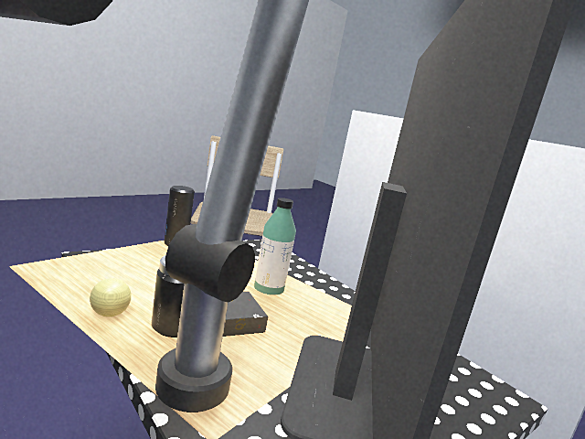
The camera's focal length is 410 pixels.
Operator: For this image, determine the depth of the spot at (426, 345). Give it in cm. Answer in a sentence.
Robot: The distance between the lens and the spot at (426, 345) is 23.0 cm.
Operator: For the log: distance between the bottle at (276, 250) and the box at (244, 316) (cm)? Answer in a sentence.
Robot: The segment joining the bottle at (276, 250) and the box at (244, 316) has a length of 16.7 cm.
Operator: Depth of the ball at (110, 297) from the viewer (cm)? Answer in a sentence.
Robot: The ball at (110, 297) sits 58.2 cm from the camera.
Operator: What's the depth to the bottle at (276, 250) (cm)? Answer in a sentence.
Robot: From the lens, the bottle at (276, 250) is about 75.6 cm away.
